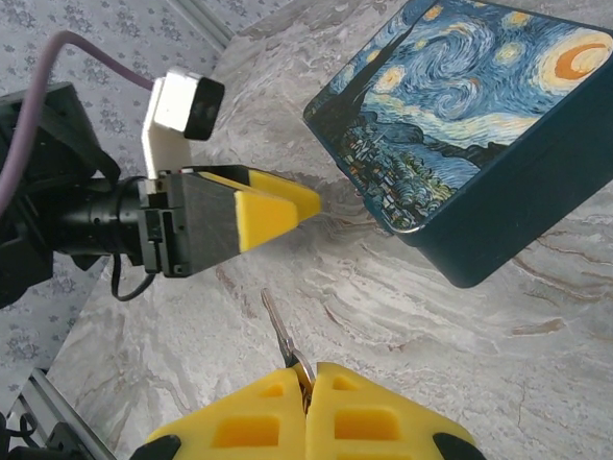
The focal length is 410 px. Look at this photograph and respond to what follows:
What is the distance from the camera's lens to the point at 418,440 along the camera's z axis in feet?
0.200

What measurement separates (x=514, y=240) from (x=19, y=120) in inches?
11.90

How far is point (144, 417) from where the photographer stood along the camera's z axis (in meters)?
0.389

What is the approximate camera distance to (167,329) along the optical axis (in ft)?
1.448

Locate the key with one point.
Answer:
(279,330)

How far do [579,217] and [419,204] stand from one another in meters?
0.096

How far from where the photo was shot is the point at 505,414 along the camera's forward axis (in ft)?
0.652

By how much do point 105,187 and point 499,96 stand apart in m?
0.256

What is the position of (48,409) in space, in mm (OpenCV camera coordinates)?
(-352, 244, 541)

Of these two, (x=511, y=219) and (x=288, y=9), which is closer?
(x=511, y=219)

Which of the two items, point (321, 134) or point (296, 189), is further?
point (296, 189)

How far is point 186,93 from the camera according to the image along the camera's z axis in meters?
0.258

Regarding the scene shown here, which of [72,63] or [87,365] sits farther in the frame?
[72,63]

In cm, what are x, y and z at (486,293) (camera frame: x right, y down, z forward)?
(10.4, 3.7, 23.5)

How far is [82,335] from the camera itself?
0.583 m

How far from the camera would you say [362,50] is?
0.309 meters

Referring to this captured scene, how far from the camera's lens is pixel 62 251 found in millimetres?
302

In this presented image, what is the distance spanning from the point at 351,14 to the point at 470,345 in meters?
0.459
